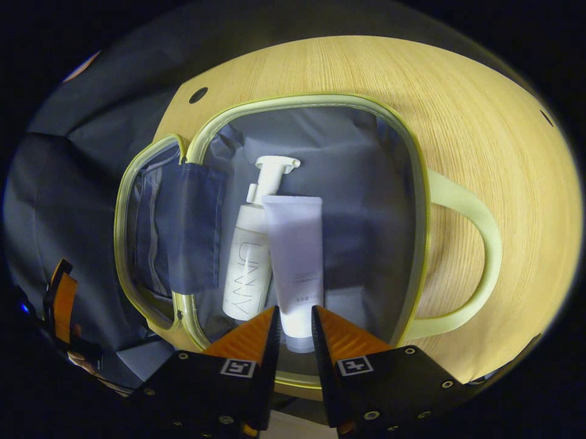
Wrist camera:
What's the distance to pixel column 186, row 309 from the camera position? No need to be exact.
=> Approx. 7 inches
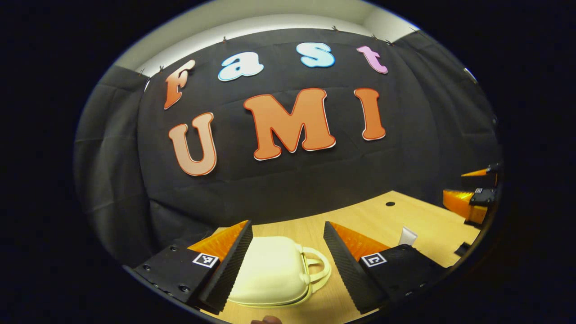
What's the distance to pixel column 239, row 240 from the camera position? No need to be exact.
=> Approx. 4 inches
